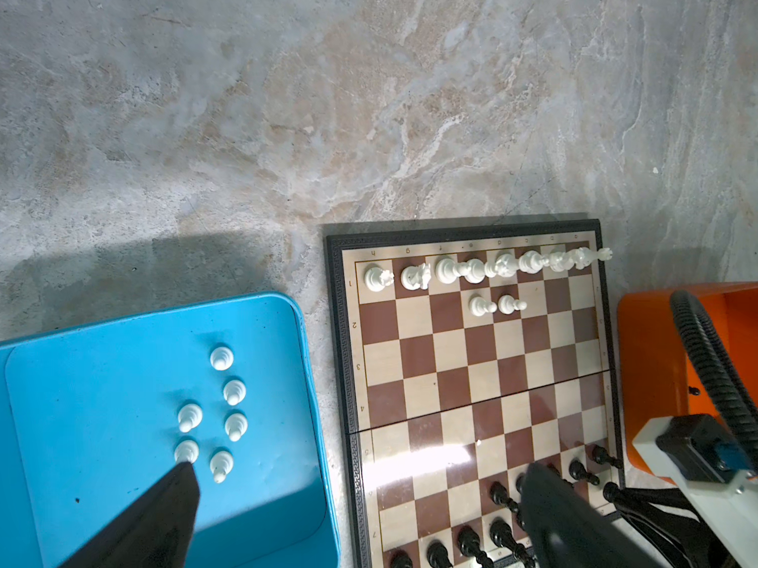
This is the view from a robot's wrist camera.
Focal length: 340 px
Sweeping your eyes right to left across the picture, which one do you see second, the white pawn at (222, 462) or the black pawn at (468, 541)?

the white pawn

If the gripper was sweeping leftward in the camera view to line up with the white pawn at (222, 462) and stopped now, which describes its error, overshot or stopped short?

stopped short

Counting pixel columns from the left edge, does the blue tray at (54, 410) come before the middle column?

yes

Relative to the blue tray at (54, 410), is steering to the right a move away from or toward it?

away from

